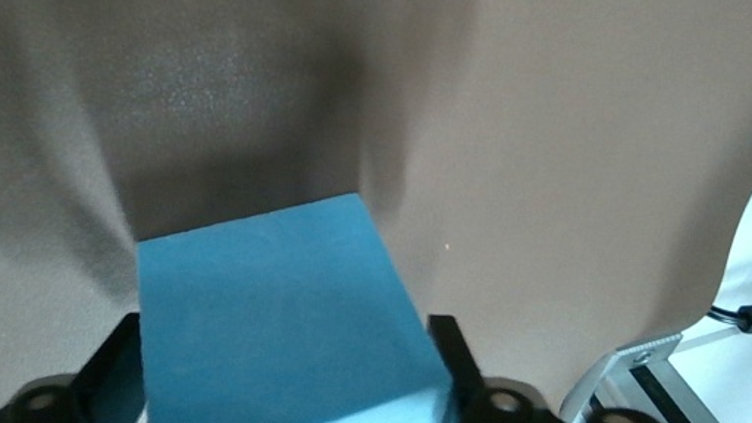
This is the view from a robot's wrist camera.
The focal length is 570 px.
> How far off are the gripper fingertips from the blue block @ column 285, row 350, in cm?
4.9 centimetres.
